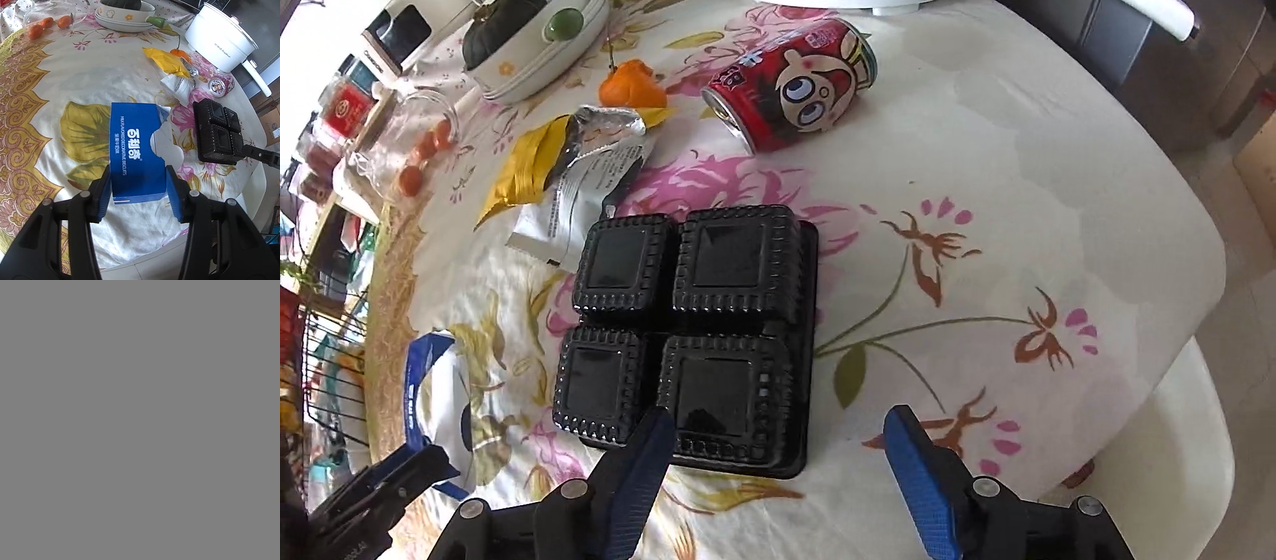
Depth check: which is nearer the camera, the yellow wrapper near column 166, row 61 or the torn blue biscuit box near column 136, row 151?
torn blue biscuit box
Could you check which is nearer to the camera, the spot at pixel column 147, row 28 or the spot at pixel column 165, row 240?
spot at pixel column 165, row 240
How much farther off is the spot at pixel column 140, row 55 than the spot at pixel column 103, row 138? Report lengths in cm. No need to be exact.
8
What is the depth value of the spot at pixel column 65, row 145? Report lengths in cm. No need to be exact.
14
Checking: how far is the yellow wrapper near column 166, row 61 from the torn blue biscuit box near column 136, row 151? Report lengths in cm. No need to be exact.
15
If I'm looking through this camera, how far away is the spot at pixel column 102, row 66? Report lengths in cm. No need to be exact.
20
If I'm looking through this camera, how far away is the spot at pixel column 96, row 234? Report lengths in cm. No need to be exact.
12
